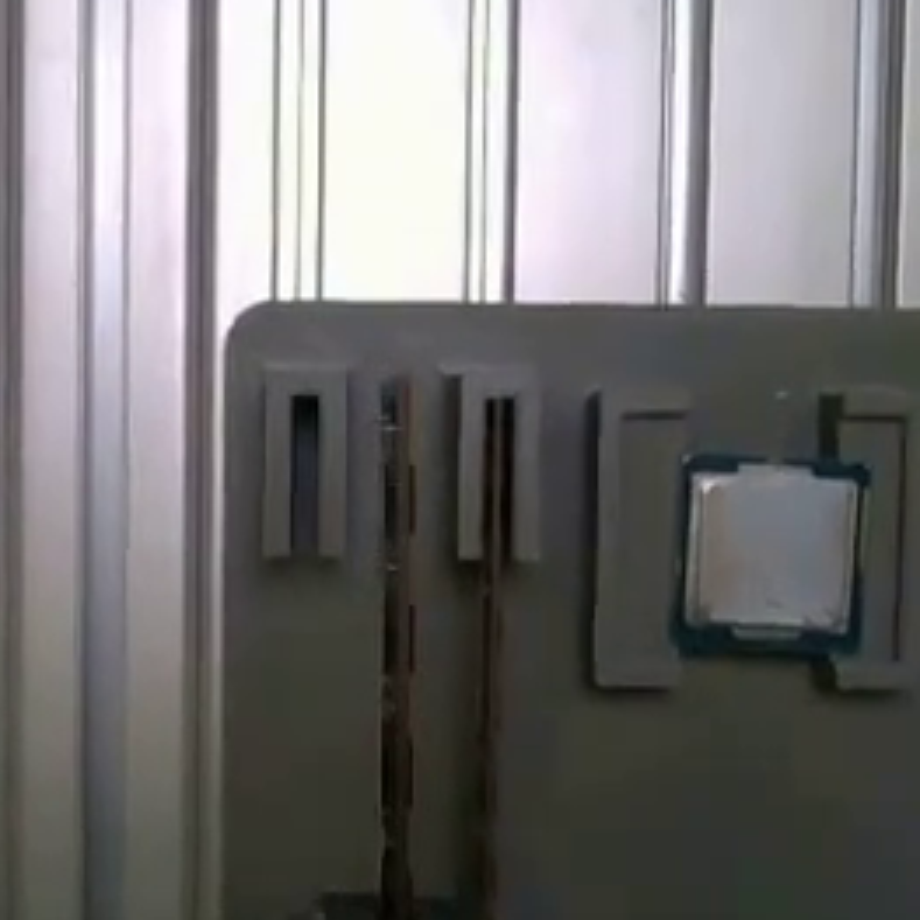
Input: How wide is the square silver CPU chip near x=767, y=564 from the gripper's point of view?
Output: roughly 3.4 cm
Input: The square silver CPU chip near x=767, y=564 — depth?
Output: roughly 26.4 cm
